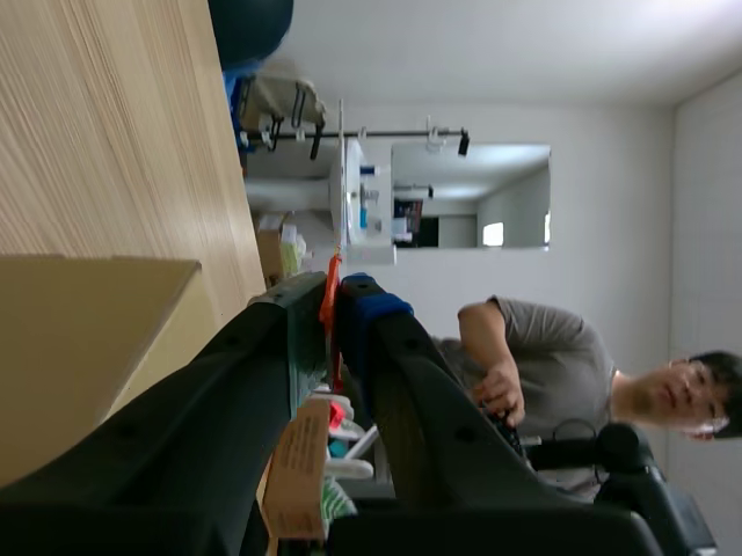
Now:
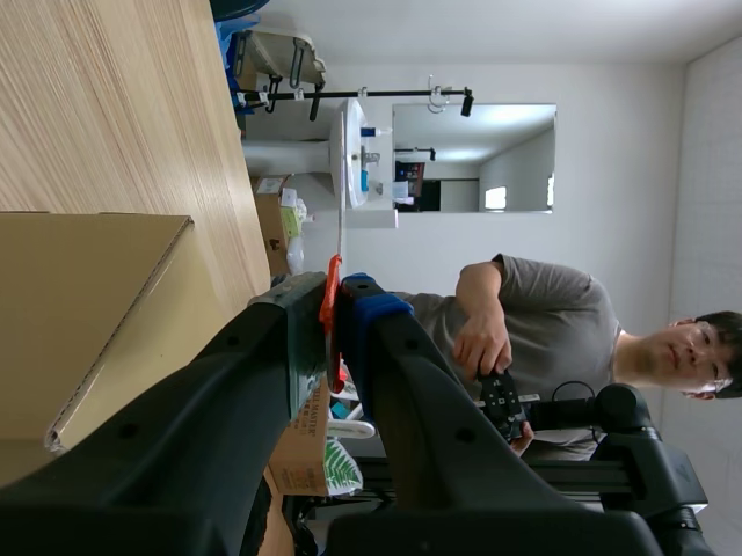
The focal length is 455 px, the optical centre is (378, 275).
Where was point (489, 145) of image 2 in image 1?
[486, 183]
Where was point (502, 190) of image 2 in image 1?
[500, 226]
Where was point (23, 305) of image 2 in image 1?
[38, 345]
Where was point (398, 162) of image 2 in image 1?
[396, 200]
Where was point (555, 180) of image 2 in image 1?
[552, 217]
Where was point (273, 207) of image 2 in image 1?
[273, 244]
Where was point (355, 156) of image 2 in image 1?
[354, 194]
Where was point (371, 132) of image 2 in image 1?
[370, 171]
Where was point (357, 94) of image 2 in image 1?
[357, 134]
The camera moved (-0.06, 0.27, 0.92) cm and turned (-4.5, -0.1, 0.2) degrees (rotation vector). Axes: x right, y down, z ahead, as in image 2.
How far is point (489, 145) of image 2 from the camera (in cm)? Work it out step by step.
In image 1: (486, 183)
Lens distortion: small
With the camera's turn undone = (486, 183) rotated by (4.5, 0.1, -0.2) degrees = (489, 145)
Shift in x = 489 − 489 = 0 px, too small to triangulate
Depth ≈ 265.7 cm
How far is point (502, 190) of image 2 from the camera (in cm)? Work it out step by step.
In image 1: (500, 226)
Lens distortion: small
With the camera's turn undone = (500, 226) rotated by (4.5, 0.1, -0.2) degrees = (502, 189)
Shift in y = 189 − 190 = -1 px, too small to triangulate
Depth ≈ 267.7 cm
